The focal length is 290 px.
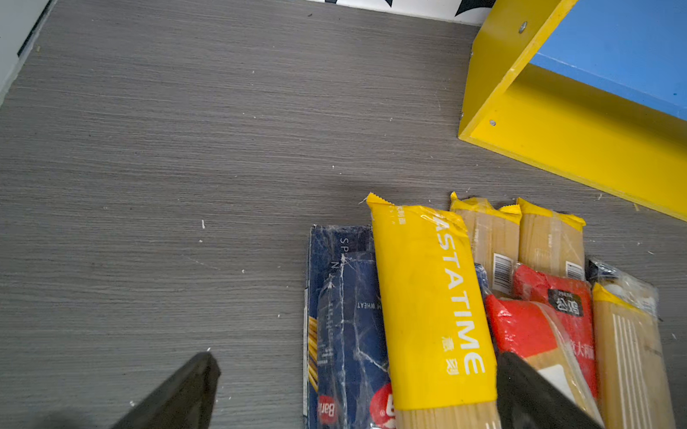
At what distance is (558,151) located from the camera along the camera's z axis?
40.9cm

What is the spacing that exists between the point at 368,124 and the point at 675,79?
13.05 inches

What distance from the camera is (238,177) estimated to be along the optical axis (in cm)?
34.9

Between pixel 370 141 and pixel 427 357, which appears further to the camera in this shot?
pixel 370 141

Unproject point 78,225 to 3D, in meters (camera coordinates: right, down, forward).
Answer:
(-0.274, 0.010, 0.310)

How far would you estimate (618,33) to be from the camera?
30.0cm

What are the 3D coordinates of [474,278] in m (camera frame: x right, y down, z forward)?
(0.109, 0.049, 0.238)

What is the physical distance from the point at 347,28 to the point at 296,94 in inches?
6.14

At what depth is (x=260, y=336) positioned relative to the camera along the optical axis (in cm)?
29.4

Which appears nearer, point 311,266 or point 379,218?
point 379,218

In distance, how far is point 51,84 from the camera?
36.3cm

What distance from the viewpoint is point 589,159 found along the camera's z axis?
1.350ft

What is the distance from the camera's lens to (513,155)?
0.403 metres

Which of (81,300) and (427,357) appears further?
(81,300)

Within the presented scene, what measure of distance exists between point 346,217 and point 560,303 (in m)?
0.234

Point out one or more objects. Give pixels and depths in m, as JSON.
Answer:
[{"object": "bigger yellow-ended bag printed PASTATIME", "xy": [433, 316], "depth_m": 0.211}, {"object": "dark blue Barilla cardboard boxes", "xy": [344, 316], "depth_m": 0.218}]

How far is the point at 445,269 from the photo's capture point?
22.9cm

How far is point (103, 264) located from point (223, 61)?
0.280 meters
